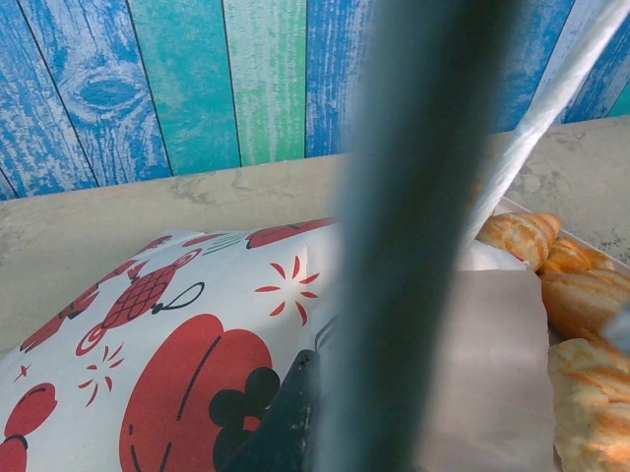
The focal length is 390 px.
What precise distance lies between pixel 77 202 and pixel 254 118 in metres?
0.244

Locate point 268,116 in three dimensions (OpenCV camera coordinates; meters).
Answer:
(-0.065, -0.160, 0.512)

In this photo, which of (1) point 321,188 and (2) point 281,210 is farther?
(1) point 321,188

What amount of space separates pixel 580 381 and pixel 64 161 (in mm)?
579

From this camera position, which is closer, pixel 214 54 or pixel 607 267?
pixel 607 267

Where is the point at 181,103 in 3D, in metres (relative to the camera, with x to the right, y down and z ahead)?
(-0.166, -0.163, 0.470)

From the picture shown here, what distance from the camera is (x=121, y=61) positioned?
42.0 cm

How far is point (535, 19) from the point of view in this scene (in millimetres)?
524

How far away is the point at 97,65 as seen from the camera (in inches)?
16.37

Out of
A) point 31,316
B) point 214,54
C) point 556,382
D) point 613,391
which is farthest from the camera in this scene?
point 214,54

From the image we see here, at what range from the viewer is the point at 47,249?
41.4 cm

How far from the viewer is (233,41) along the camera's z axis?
439 mm

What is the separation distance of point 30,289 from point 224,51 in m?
0.328

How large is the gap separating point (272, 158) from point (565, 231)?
38.6 centimetres

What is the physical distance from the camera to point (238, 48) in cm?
44.6

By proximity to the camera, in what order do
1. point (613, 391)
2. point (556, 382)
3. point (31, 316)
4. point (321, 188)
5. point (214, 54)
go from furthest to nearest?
point (321, 188) > point (214, 54) > point (31, 316) > point (556, 382) > point (613, 391)

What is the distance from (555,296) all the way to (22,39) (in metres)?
0.574

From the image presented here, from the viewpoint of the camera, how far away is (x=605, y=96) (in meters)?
0.659

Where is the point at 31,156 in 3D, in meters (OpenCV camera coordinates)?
(-0.344, -0.096, 0.459)

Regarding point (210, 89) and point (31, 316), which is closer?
point (31, 316)

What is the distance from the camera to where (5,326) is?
348 millimetres

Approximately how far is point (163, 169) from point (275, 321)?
18.02 inches

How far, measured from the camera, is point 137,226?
443 mm
